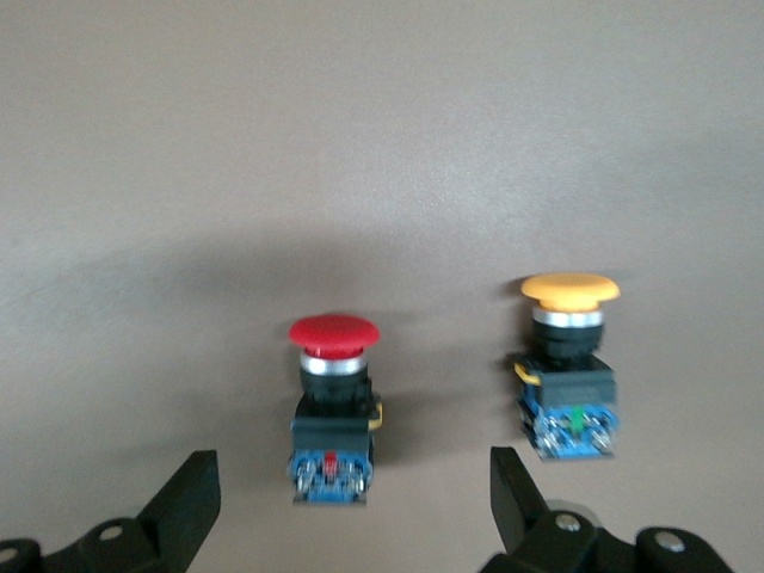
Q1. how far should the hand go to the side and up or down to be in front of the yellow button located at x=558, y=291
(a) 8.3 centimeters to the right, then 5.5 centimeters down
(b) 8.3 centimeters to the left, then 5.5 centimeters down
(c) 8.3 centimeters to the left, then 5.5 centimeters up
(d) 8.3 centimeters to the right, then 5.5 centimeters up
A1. d

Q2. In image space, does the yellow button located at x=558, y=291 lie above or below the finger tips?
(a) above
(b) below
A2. a

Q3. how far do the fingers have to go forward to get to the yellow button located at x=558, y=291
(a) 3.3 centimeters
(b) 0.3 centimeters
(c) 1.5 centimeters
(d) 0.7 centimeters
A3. a

